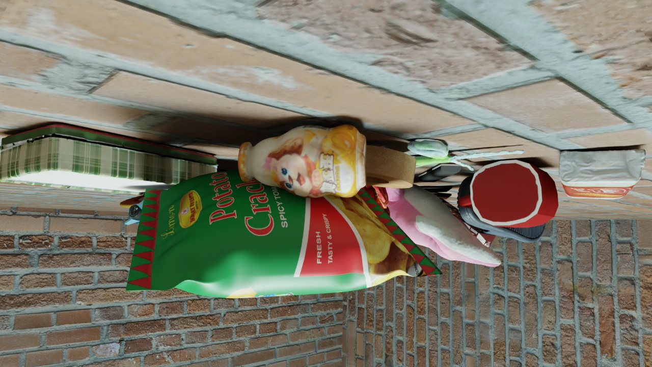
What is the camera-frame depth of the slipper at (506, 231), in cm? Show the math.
Edges: (459, 185), (539, 238)
True span parallel to the image plane ≈ 16.1 cm
Span in the image = √((539 - 459)² + (238 - 185)²) = 96 px
Focal length ≈ 470 px
Distance = focal length · true span / span in the image = 470 · 16.1 / 96 = 78.8 cm
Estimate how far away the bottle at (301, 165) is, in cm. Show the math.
Edges: (237, 161), (365, 161)
True span parallel to the image plane ≈ 11.0 cm
Span in the image = 365 - 237 = 128 px
Distance = focal length · true span / span in the image = 470 · 11.0 / 128 = 40.4 cm
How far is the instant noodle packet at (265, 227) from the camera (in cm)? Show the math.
Edges: (129, 269), (440, 271)
True span parallel to the image plane ≈ 30.1 cm
Span in the image = √((440 - 129)² + (271 - 269)²) = 311 px
Distance = focal length · true span / span in the image = 470 · 30.1 / 311 = 45.5 cm
